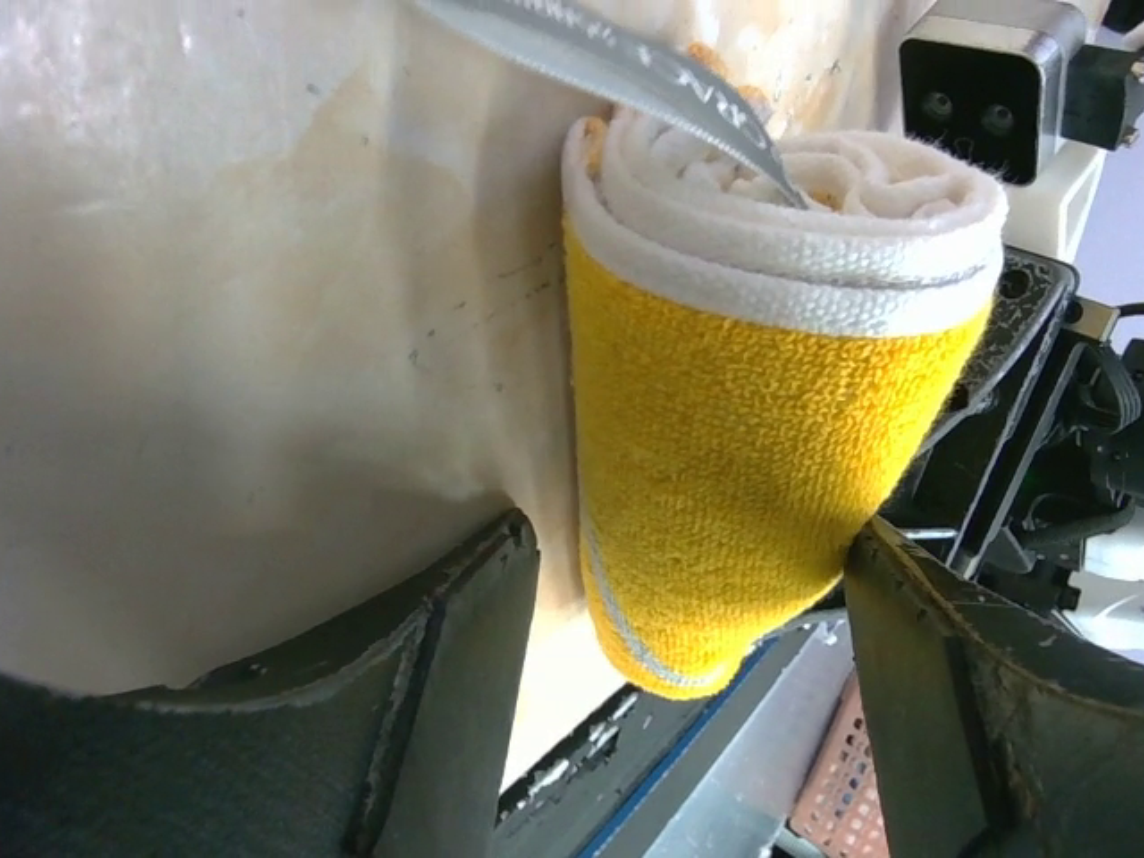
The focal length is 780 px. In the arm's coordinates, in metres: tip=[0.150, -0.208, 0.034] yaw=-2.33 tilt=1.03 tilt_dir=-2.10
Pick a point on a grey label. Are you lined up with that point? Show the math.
Grey label: pixel (544, 34)
Spot straight below the gripper: (571, 476)
Offset right in the picture ≈ -0.006 m
Offset up in the picture ≈ 0.086 m
Picture right, in the arm's axes = (cos(yaw), sin(yaw)) = (cos(-2.33), sin(-2.33)) = (-0.688, -0.725)
Picture up, in the arm's axes = (-sin(yaw), cos(yaw)) = (0.725, -0.688)
Move = offset right · picture right + offset up · picture up = -0.006 · (-0.688, -0.725) + 0.086 · (0.725, -0.688) = (0.066, -0.055) m
New position = tip + move = (0.150, -0.208) + (0.066, -0.055) = (0.216, -0.263) m
Length of the move = √(0.066² + (-0.055)²) = 0.086 m
Lined up (within 0.02 m)? 0.086 ≥ 0.02, so no
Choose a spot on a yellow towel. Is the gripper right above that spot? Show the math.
Yellow towel: pixel (776, 322)
Spot straight below the gripper: (571, 476)
Offset right in the picture ≈ -0.010 m (measured in the arm's xy plane; from this camera angle, the point appears right of the landing spot)
Offset up in the picture ≈ 0.057 m
Picture right, in the arm's axes = (cos(yaw), sin(yaw)) = (cos(-2.33), sin(-2.33)) = (-0.688, -0.725)
Picture up, in the arm's axes = (-sin(yaw), cos(yaw)) = (0.725, -0.688)
Move = offset right · picture right + offset up · picture up = -0.010 · (-0.688, -0.725) + 0.057 · (0.725, -0.688) = (0.048, -0.032) m
New position = tip + move = (0.150, -0.208) + (0.048, -0.032) = (0.198, -0.240) m
Length of the move = √(0.048² + (-0.032)²) = 0.058 m
Lined up (within 0.02 m)? 0.058 ≥ 0.02, so no
